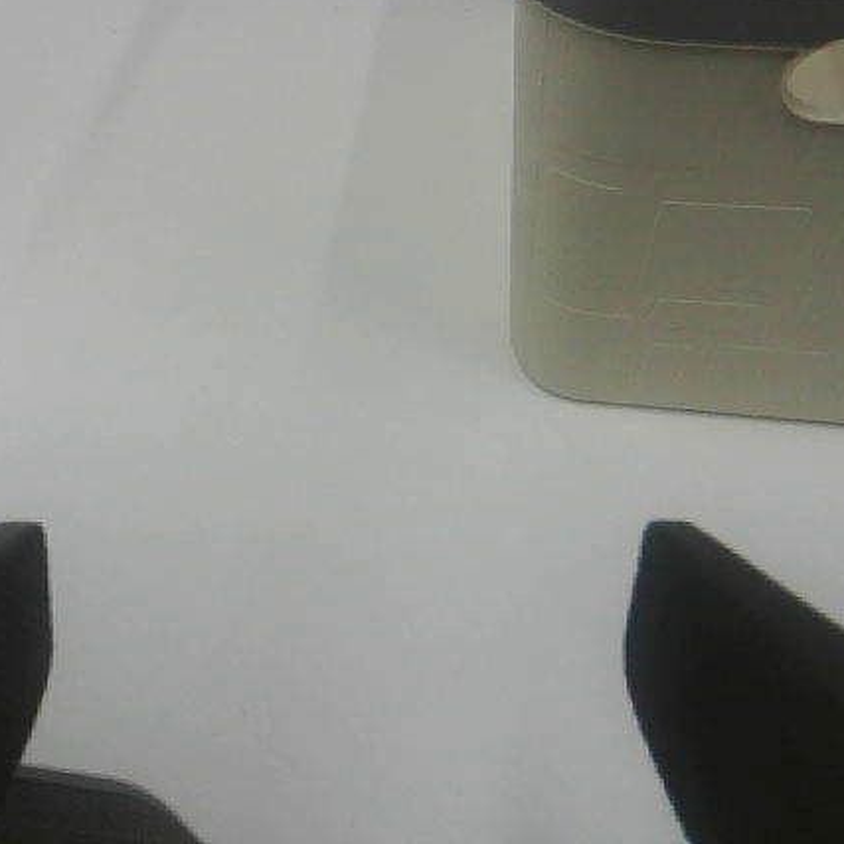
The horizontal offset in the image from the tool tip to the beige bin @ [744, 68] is 117 millimeters right.
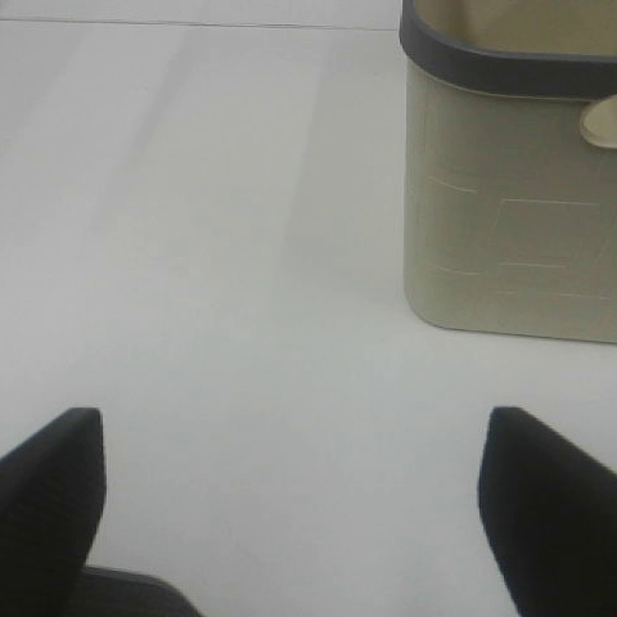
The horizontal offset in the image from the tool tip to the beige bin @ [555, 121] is 118 millimeters right.
